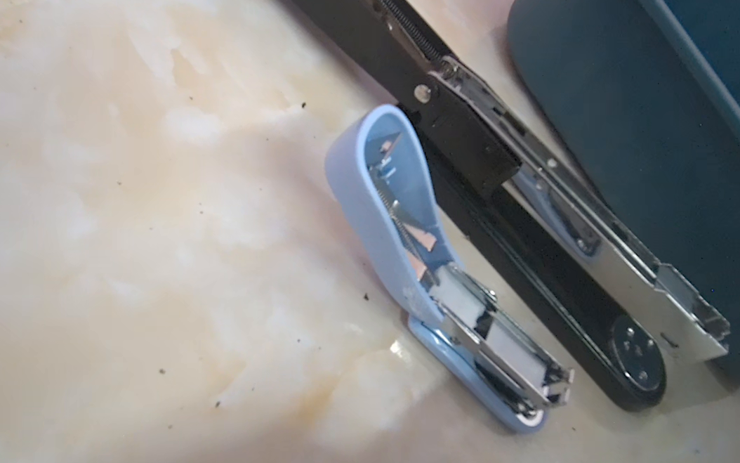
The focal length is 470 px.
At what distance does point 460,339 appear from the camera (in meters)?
0.147

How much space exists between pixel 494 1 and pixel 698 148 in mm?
129

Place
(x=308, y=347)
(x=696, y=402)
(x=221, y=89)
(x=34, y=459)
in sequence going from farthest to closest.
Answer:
(x=696, y=402) > (x=221, y=89) > (x=308, y=347) > (x=34, y=459)

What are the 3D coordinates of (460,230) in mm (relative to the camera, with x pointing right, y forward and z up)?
(35, 186, 0)

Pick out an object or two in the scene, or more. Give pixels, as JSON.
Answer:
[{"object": "small light-blue stapler", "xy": [385, 195]}]

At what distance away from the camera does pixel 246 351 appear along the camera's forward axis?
12.5 cm

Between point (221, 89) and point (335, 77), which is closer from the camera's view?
point (221, 89)

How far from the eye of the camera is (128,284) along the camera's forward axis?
0.382 ft

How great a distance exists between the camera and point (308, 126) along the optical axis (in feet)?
0.553

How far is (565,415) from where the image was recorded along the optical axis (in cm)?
17.4

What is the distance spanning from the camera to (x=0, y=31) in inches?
4.99

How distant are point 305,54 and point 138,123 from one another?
0.071 meters

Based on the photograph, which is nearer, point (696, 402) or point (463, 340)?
point (463, 340)

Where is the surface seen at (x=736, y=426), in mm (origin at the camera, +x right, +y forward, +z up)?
(170, 225, -86)

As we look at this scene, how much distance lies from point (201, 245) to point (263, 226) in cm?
2.0

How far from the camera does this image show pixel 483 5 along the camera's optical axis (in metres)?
0.265

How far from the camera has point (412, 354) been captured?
151mm

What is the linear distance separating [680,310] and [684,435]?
6.8 cm
